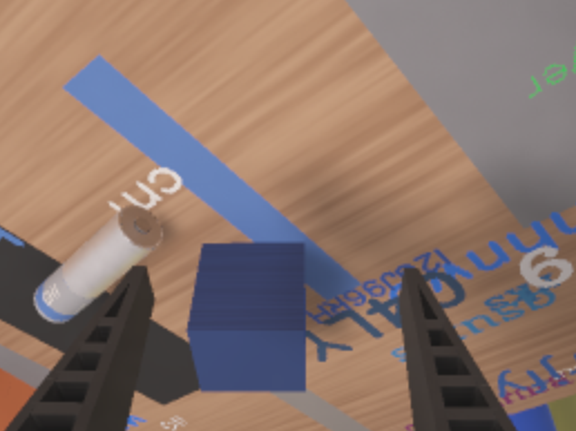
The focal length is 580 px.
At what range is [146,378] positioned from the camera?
13.32 inches

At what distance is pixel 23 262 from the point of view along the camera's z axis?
269 mm

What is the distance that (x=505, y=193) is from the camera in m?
0.232

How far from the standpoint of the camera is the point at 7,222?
25.0 cm

